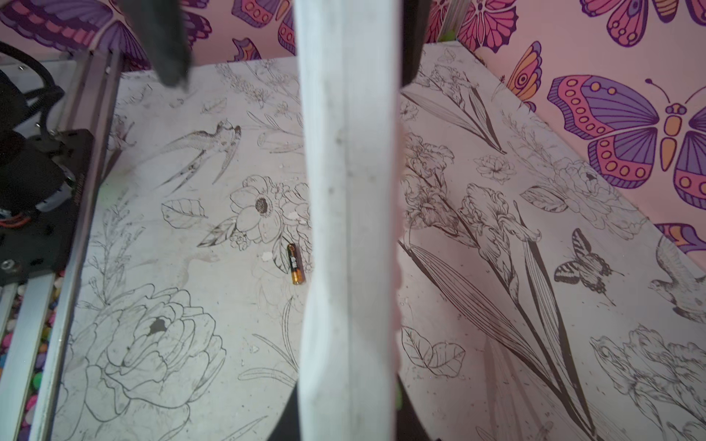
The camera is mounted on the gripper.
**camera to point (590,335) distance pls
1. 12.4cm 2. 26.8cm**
2

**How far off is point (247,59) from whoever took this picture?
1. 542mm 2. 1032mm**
1

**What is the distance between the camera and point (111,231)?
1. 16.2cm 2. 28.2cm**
2

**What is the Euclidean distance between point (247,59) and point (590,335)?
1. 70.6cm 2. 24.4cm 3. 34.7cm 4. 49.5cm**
1

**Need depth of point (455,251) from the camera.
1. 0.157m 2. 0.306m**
2

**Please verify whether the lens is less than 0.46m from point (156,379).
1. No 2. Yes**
2

